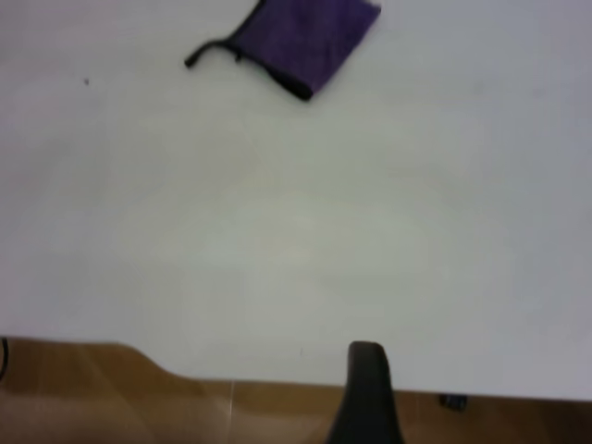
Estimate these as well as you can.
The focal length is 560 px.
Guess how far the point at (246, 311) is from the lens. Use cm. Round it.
47
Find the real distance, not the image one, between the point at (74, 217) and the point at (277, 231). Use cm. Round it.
18
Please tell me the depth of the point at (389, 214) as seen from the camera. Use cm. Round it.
50
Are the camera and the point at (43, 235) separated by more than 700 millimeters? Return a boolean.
False
